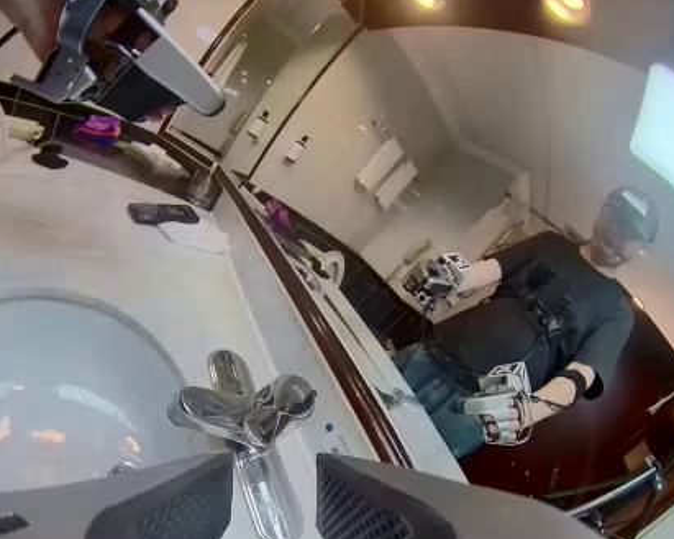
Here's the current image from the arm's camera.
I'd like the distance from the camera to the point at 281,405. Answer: 20 cm
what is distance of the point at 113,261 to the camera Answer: 31 cm
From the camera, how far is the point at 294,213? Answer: 168 cm
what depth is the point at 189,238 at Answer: 52 cm
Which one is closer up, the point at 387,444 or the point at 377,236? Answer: the point at 387,444
